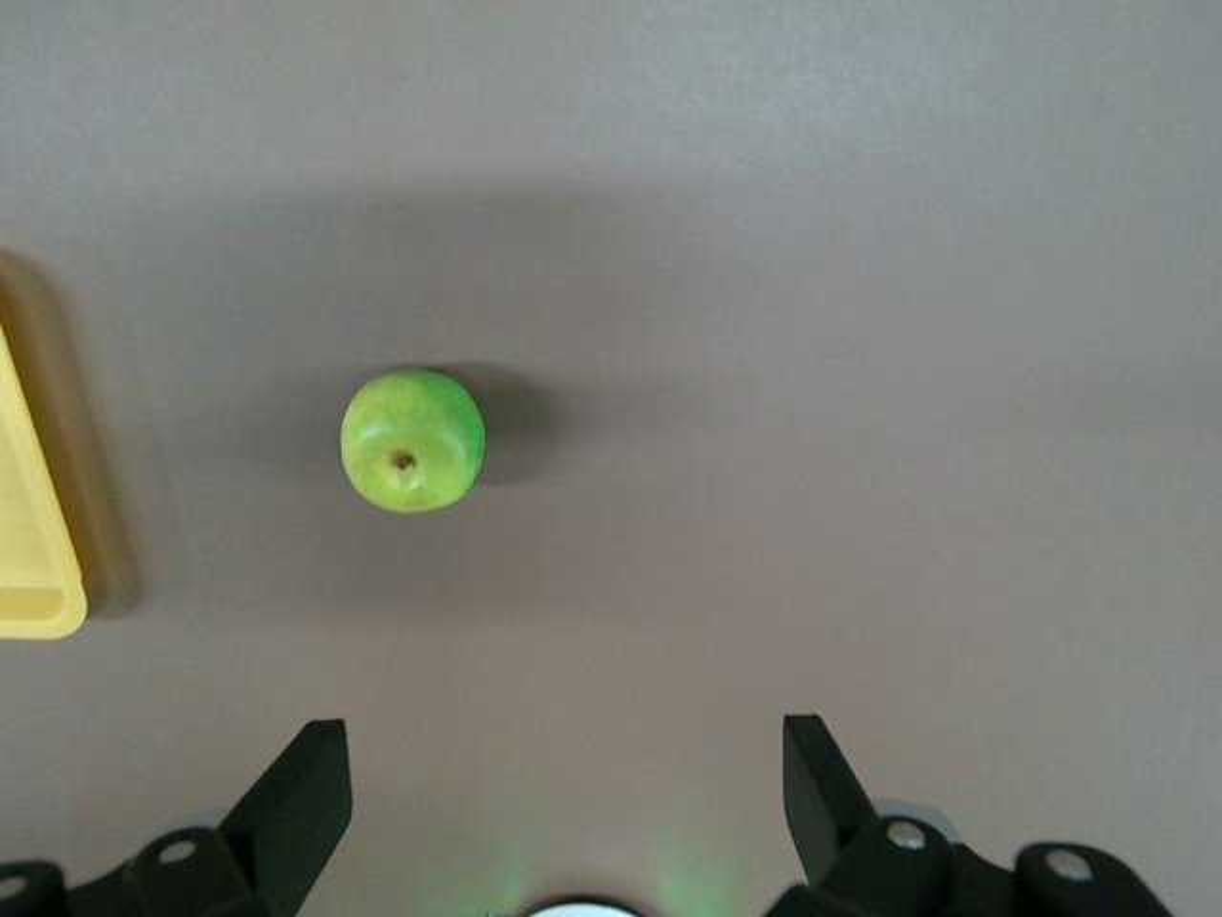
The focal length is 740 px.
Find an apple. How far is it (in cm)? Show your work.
Location: (411, 440)
Edge pixels: (340, 441), (485, 441)
Apparent size = 485 − 340 = 145 px
Real size ≈ 8.0 cm
Depth = focal length × real size / apparent size = 740 × 8.0 / 145 = 40.8 cm
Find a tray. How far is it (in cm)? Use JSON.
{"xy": [33, 556], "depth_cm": 51.9}
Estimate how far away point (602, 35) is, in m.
0.38
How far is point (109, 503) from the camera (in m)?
0.50
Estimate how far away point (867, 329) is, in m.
0.43
